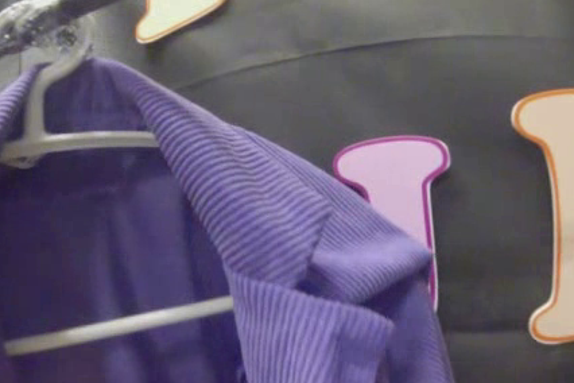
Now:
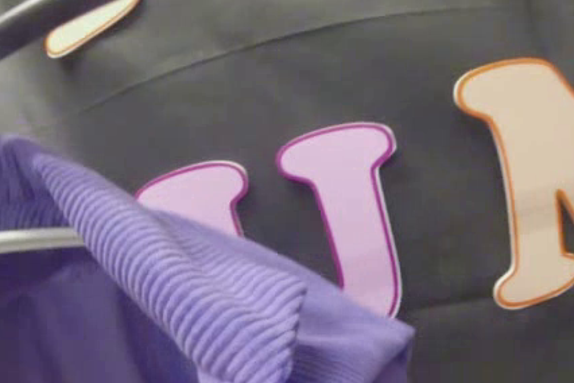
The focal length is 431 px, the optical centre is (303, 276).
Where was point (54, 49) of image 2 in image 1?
[143, 34]
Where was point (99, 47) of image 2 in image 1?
[184, 38]
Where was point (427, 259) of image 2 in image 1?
[466, 280]
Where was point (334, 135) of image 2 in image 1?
[392, 145]
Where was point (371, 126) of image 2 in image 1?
[428, 140]
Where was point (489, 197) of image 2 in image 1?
[537, 224]
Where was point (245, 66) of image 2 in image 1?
[317, 72]
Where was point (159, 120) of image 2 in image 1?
[228, 113]
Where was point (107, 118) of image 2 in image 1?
hidden
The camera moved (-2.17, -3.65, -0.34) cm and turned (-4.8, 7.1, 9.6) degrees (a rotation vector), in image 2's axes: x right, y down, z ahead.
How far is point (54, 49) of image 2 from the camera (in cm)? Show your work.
Match in image 1: (143, 34)
Lens distortion: too large to triangulate
Estimated depth ≈ 43.5 cm
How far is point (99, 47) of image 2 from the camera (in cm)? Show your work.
Match in image 1: (184, 38)
Lens distortion: too large to triangulate
Estimated depth ≈ 43.7 cm
